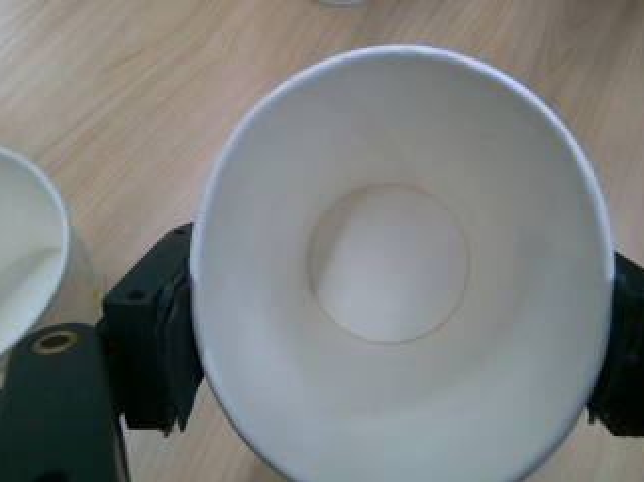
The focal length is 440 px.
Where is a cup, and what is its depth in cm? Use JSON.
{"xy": [394, 251], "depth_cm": 12.4}
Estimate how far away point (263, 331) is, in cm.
9.3
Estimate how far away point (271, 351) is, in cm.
9.2
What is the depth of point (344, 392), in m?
0.09
